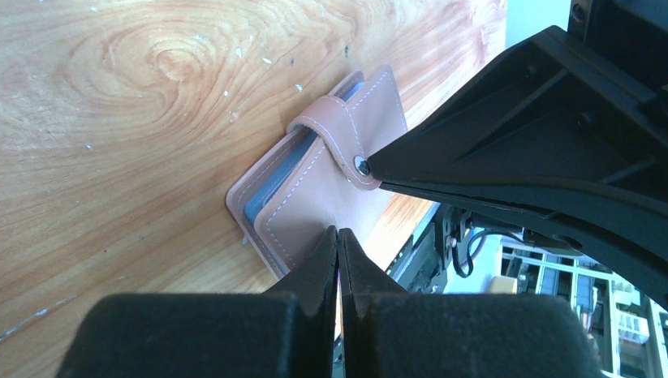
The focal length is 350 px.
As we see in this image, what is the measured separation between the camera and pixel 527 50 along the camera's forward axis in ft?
0.422

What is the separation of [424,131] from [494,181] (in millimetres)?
40

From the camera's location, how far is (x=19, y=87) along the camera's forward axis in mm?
80

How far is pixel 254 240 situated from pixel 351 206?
0.048 meters

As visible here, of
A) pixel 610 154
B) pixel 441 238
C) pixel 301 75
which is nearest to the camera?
pixel 610 154

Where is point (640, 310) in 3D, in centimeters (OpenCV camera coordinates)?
(353.7, 139.9, 390.6)

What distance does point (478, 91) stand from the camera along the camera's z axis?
14.0cm

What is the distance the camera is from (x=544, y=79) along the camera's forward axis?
0.128 m

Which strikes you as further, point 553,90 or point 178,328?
point 553,90

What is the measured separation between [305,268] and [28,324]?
68mm

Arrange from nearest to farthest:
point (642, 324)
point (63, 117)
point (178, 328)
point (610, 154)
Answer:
1. point (178, 328)
2. point (63, 117)
3. point (610, 154)
4. point (642, 324)

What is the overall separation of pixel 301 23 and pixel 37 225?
12.1cm

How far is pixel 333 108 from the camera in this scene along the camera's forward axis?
14.4cm

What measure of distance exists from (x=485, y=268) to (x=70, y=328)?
2.060 feet

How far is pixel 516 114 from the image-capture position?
0.122 m

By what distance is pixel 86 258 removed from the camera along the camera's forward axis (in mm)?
95

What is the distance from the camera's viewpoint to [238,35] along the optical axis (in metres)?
0.126

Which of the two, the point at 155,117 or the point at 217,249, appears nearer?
the point at 155,117

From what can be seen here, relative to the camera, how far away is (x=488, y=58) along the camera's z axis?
1.481ft

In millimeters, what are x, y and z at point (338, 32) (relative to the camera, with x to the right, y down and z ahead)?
(3, -78, 176)

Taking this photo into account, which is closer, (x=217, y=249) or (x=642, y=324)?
(x=217, y=249)

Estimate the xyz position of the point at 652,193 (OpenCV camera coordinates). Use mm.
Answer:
(91, 1, 97)

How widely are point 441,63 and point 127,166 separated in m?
0.278
